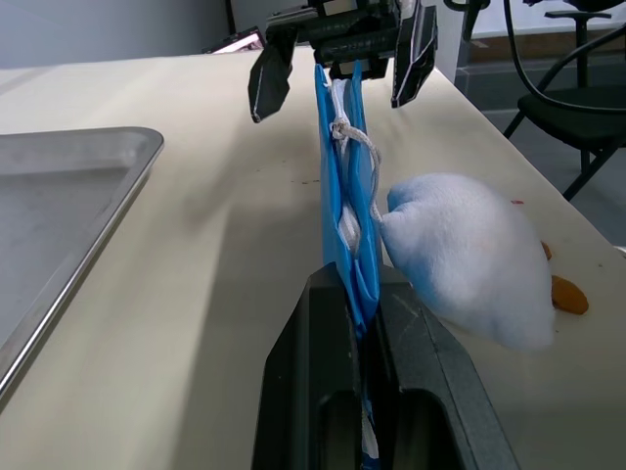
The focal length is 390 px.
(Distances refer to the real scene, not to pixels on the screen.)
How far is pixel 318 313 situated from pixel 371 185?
0.144 ft

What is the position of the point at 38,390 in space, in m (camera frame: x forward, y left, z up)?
(0.153, 0.110, -0.062)

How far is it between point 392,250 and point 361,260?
2.71 inches

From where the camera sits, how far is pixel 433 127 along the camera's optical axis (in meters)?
0.323

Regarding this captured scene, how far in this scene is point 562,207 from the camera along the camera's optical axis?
0.723ft

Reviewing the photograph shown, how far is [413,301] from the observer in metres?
0.074

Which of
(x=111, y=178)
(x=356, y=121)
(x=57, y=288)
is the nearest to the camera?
(x=356, y=121)

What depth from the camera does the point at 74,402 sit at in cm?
14.7

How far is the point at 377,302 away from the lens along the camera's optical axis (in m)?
0.073

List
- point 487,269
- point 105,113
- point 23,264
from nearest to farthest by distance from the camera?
1. point 487,269
2. point 23,264
3. point 105,113

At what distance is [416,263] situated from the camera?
142 mm

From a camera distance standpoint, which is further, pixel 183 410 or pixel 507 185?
pixel 507 185

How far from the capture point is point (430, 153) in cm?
28.7

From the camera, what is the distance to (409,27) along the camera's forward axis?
190 millimetres

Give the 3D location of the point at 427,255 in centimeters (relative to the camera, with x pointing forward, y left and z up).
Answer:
(13.9, -4.1, -0.7)

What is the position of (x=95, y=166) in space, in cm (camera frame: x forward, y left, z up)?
(31.4, 17.9, 5.6)

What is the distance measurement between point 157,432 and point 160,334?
0.045 m

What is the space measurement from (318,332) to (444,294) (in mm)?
82

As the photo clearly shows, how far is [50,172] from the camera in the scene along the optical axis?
1.032 feet

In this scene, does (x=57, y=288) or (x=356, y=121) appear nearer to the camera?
(x=356, y=121)

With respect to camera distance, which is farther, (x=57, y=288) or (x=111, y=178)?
(x=111, y=178)

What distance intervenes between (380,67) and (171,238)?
0.545ft
